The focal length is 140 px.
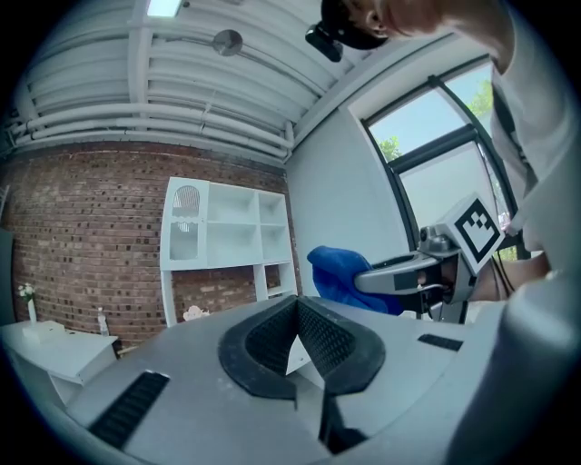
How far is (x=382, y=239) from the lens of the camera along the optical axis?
0.88 metres

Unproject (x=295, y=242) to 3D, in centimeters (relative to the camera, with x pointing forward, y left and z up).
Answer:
(163.4, -2.3, -14.6)

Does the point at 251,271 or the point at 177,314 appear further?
the point at 251,271

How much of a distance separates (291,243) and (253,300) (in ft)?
2.46

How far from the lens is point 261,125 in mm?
1465

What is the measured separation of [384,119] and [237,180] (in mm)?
1748

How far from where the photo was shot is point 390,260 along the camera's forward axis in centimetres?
17.8

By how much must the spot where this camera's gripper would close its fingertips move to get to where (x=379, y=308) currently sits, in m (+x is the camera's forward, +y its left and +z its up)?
(0.026, -0.095, -0.041)

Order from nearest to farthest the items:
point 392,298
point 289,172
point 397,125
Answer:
point 392,298, point 397,125, point 289,172

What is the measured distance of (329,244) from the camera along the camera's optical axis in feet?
4.10

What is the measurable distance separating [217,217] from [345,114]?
1588 millimetres

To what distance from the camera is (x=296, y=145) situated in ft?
5.38

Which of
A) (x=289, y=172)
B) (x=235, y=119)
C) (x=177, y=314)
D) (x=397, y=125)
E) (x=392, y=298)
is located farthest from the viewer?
(x=289, y=172)

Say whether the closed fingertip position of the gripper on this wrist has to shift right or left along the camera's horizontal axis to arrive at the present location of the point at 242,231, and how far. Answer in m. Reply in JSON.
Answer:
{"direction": "left", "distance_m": 0.481}

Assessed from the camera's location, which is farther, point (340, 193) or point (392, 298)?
point (340, 193)

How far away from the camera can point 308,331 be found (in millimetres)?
87

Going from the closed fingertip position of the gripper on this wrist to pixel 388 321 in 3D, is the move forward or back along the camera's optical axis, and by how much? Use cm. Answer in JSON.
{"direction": "back", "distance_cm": 5.3}

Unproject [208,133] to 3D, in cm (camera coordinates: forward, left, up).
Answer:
(102.8, 82.8, 95.2)

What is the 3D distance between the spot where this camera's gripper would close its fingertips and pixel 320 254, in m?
0.06

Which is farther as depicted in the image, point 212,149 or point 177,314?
point 212,149

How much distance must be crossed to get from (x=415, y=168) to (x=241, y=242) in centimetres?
174.4

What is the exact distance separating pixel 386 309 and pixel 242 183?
5.315ft

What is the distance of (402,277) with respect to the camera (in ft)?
0.39

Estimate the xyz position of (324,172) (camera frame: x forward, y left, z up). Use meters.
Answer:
(1.322, -0.318, 0.606)

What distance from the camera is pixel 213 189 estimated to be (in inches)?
39.21

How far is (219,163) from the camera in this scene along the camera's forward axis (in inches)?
52.08
